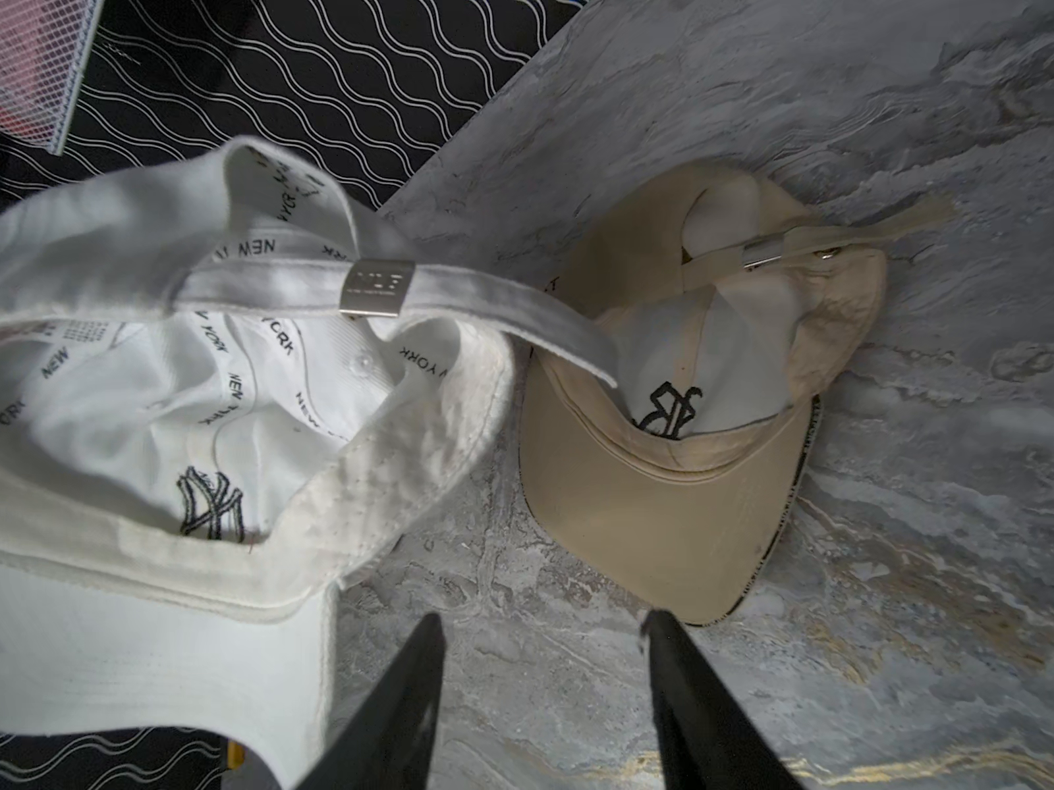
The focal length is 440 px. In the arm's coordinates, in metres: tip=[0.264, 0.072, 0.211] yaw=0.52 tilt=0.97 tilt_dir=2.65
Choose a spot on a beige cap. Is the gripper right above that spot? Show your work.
Beige cap: at (668, 505)
Spot straight below the gripper: (775, 578)
Offset right in the image ≈ -0.054 m
Offset up in the image ≈ 0.038 m
Image right, in the arm's axes = (cos(yaw), sin(yaw)) = (cos(0.52), sin(0.52)) = (0.868, 0.497)
Image up, in the arm's axes = (-sin(yaw), cos(yaw)) = (-0.497, 0.868)
Move = offset right × image right + offset up × image up = -0.054 × (0.868, 0.497) + 0.038 × (-0.497, 0.868) = (-0.066, 0.006) m
Target = tip + move = (0.264, 0.072) + (-0.066, 0.006) = (0.198, 0.078) m
Distance to move = √((-0.066)² + 0.006²) = 0.066 m
Lined up (within 0.02 m)? 0.066 ≥ 0.02, so no
